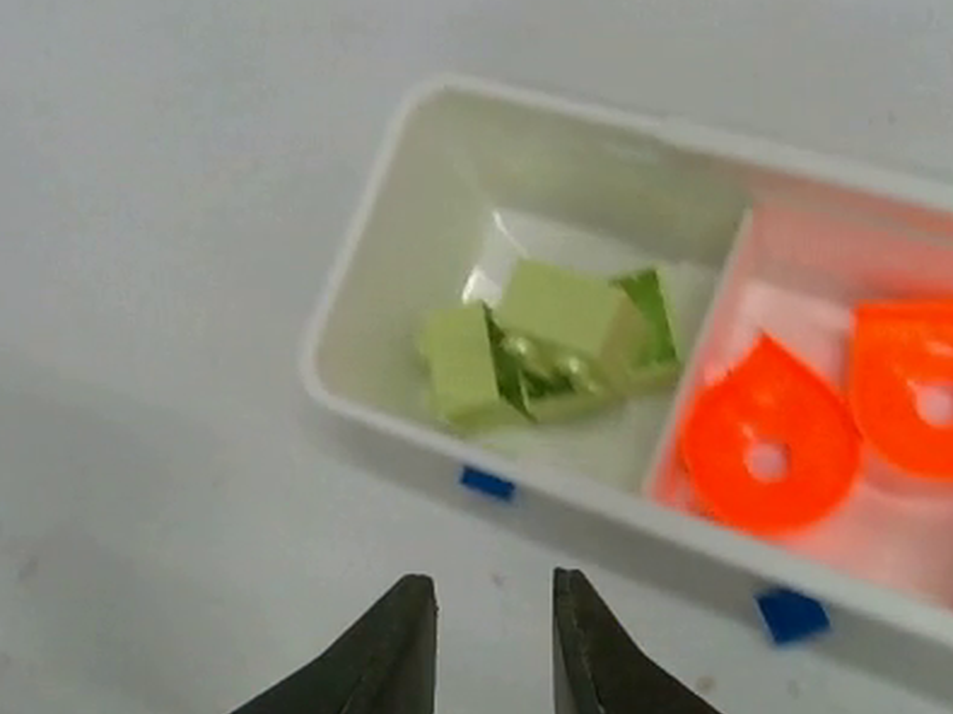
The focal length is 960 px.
<question>A tight bounding box around the orange round lego near (946,379) must grow to also include the lime green square lego near (560,307). Which side edge has to be pushed outward, the right or left one?</question>
<answer>left</answer>
<question>To slide the orange round lego near (946,379) away from the lime green square lego near (560,307), which way should I push it, right or left, from the camera's view?</question>
<answer>right</answer>
